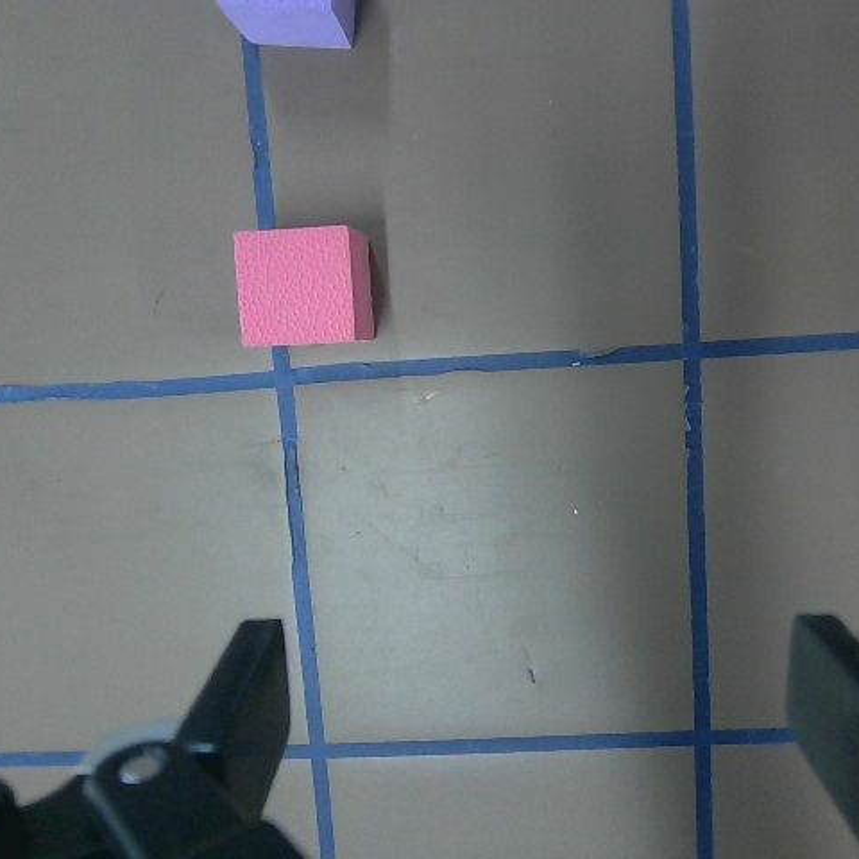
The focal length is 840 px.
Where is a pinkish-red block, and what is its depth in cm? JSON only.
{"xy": [303, 278], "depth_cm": 43.1}
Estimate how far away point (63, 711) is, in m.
0.535
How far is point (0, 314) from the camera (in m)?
0.503
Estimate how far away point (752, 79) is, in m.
0.464
